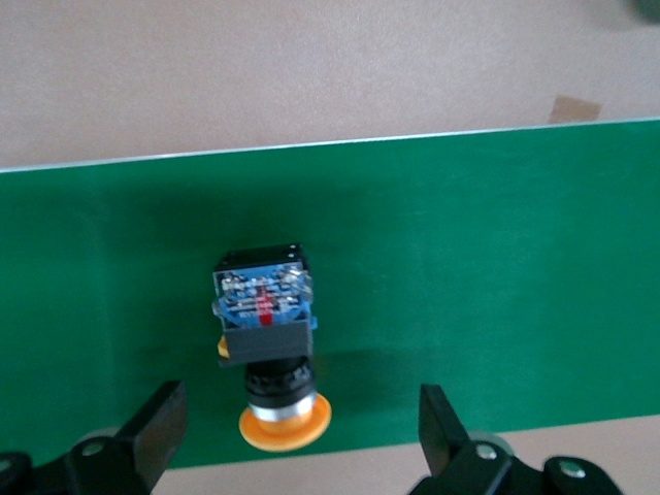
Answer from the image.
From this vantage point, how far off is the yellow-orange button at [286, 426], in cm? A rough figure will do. 16 centimetres.
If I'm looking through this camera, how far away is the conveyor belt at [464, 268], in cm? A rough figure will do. Roughly 18 centimetres.
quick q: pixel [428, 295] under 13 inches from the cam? yes
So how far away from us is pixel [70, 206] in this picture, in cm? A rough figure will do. 16 centimetres.
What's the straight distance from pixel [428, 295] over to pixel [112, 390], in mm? Straight line: 153 millimetres.
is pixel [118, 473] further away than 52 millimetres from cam yes
